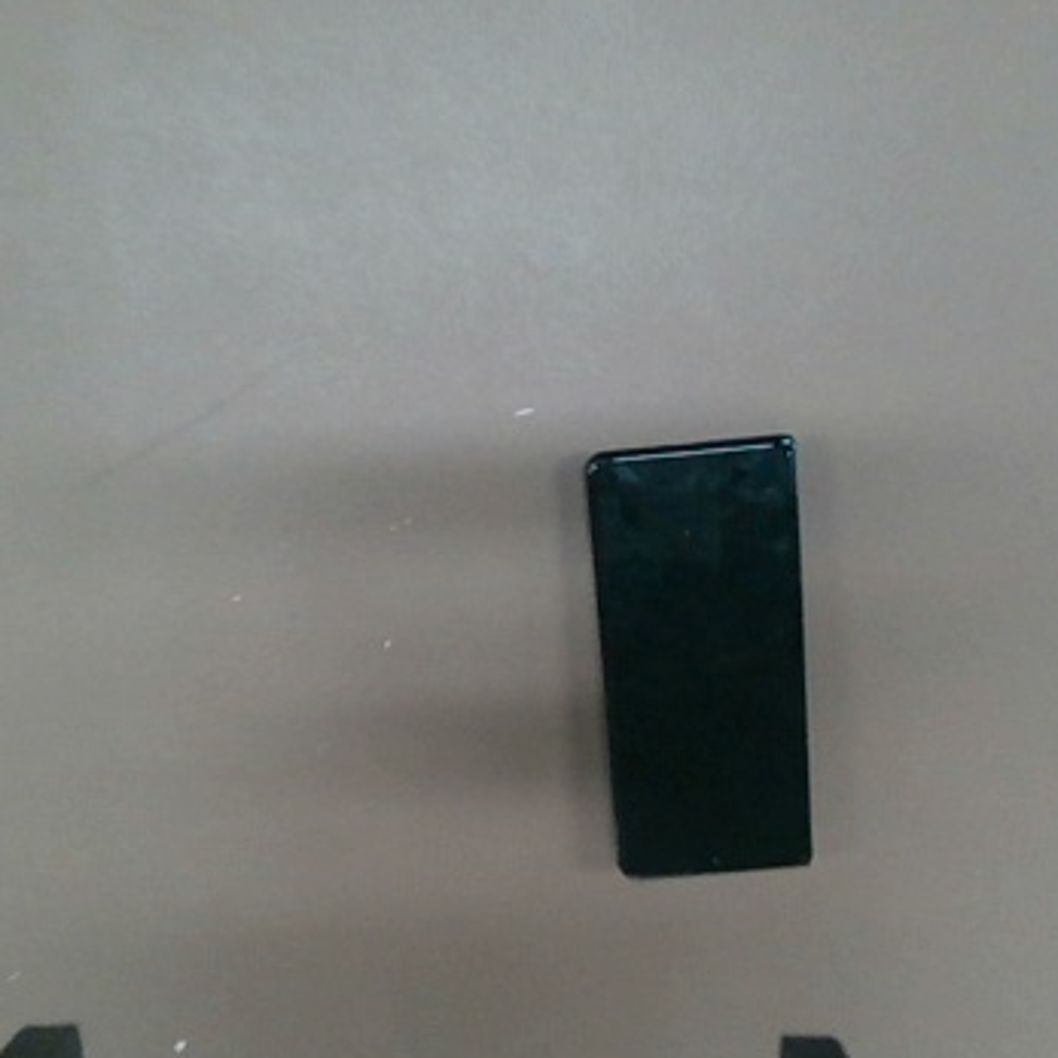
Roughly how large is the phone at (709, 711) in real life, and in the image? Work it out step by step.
Physical size ≈ 15.6 cm
Edges: (689, 446), (722, 871)
Size in the image = √((722 − 689)² + (871 − 446)²) = 426 px
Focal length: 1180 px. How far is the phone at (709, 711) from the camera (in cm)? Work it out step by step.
Depth = focal length × physical size / size in the image = 1180 × 15.6 / 426 = 43.2 cm
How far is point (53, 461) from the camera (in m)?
0.402
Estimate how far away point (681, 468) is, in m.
0.396
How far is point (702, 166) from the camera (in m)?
0.381
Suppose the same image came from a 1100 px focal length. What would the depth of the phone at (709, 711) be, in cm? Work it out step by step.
Depth = focal length × physical size / size in the image = 1100 × 15.6 / 426 = 40.3 cm
